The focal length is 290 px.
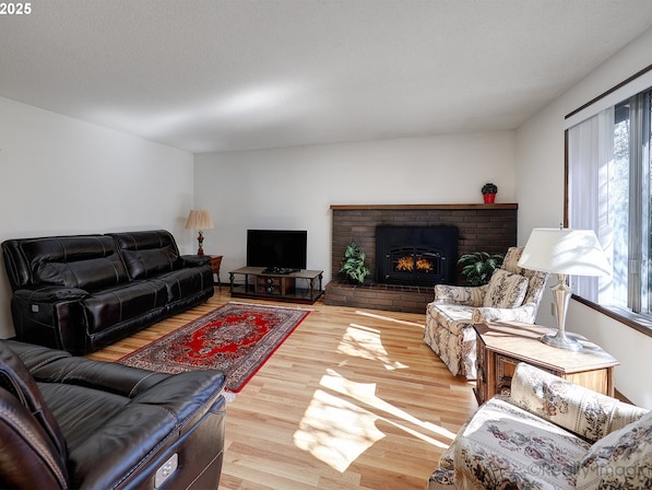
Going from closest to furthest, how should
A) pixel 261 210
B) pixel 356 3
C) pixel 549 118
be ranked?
pixel 356 3, pixel 549 118, pixel 261 210

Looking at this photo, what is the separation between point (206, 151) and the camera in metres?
5.42

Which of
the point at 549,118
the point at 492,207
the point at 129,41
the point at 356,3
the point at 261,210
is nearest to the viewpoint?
the point at 356,3

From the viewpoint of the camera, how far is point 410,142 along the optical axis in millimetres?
4458

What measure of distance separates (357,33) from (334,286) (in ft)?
10.5

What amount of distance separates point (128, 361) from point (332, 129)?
3.52m

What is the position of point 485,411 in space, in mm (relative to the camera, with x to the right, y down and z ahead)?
(683, 712, 1228)

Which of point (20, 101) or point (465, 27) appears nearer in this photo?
point (465, 27)

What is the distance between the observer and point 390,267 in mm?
4518

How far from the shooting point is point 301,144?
4875 mm

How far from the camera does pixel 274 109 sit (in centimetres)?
330

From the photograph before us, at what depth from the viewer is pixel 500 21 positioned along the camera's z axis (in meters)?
1.82

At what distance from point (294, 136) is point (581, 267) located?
3.78 meters

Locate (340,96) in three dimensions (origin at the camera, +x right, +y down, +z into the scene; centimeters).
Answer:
(15, -150, 294)

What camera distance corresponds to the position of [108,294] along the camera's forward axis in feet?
9.65

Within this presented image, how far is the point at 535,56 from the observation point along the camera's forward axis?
221 centimetres

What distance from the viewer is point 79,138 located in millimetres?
3697

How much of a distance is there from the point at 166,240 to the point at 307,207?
7.45 ft

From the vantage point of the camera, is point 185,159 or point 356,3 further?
point 185,159

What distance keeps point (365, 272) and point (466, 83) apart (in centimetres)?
269

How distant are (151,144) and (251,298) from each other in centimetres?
293

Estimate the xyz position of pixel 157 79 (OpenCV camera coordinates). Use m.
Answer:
(-1.49, -1.47, 2.61)

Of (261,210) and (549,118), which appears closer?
(549,118)
